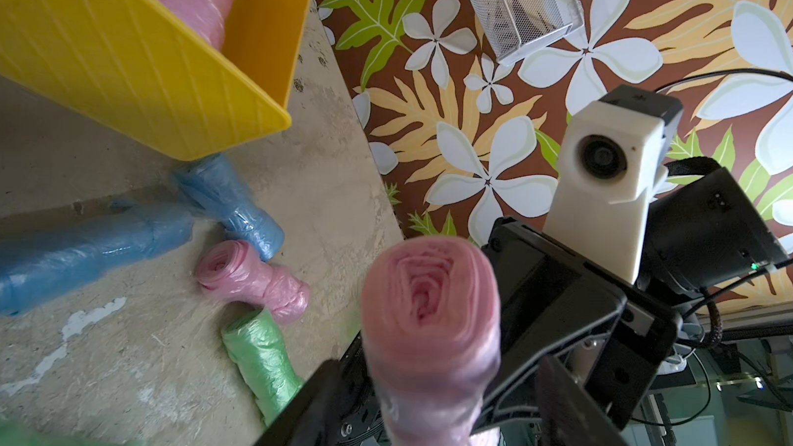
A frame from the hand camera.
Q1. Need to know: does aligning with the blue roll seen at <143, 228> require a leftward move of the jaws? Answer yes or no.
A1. Yes.

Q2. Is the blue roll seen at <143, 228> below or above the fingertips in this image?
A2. Above.

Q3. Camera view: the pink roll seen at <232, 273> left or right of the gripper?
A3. Left.

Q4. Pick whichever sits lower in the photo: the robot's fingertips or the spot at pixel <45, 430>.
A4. The spot at pixel <45, 430>.

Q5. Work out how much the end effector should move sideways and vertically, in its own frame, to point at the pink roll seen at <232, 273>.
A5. 6.9 inches left, then 3.7 inches down.

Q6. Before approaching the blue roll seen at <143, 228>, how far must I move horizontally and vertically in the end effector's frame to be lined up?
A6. 8.1 inches left, then 1.4 inches down.

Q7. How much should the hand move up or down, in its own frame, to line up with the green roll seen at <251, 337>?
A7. 5.7 inches down.

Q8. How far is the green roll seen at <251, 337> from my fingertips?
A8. 10.2 inches.

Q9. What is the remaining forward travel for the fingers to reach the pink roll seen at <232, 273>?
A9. 6.1 inches.

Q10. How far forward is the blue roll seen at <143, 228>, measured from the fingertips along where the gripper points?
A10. 5.1 inches.

